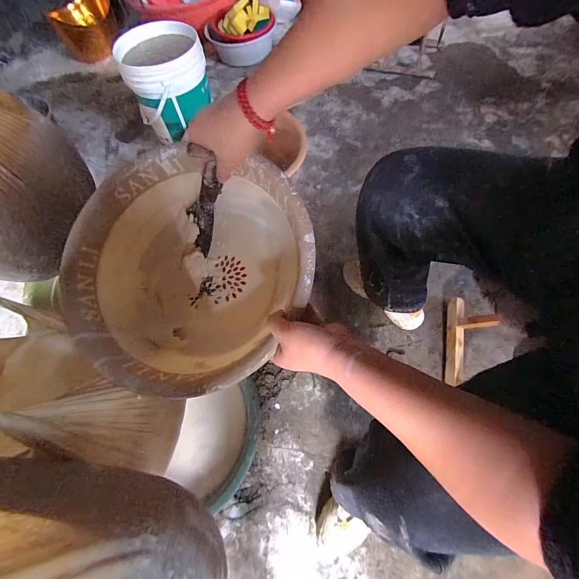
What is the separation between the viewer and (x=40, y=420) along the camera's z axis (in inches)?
12.46

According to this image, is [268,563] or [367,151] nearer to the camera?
[268,563]

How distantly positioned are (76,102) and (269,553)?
2.025m

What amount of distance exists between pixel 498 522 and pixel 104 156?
1.708 m

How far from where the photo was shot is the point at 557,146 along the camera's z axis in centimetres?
120.4

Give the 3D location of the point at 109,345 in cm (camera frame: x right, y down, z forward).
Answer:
(-26.6, 8.3, 46.2)

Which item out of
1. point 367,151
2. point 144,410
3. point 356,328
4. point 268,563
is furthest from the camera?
point 367,151

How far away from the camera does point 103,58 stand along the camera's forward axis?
1766 mm

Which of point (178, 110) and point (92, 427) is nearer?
point (92, 427)

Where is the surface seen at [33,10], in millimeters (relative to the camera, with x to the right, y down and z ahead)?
(-1273, -1391, 1552)

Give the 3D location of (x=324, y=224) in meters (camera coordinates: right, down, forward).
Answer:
(0.119, -0.222, 1.070)

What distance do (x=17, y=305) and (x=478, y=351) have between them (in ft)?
3.370

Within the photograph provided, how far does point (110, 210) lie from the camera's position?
1.672 ft

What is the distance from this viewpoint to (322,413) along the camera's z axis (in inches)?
34.82

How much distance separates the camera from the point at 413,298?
84.0cm

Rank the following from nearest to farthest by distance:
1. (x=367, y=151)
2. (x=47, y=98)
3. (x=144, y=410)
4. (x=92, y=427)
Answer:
(x=92, y=427), (x=144, y=410), (x=367, y=151), (x=47, y=98)

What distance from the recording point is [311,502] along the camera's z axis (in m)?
0.777

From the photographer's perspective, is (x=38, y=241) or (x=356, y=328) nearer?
(x=38, y=241)

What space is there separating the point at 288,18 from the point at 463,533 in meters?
2.075

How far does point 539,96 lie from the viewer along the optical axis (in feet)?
4.279

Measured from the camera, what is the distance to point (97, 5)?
5.244 ft

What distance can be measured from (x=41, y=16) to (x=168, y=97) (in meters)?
1.187

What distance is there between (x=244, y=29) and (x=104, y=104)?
0.805m
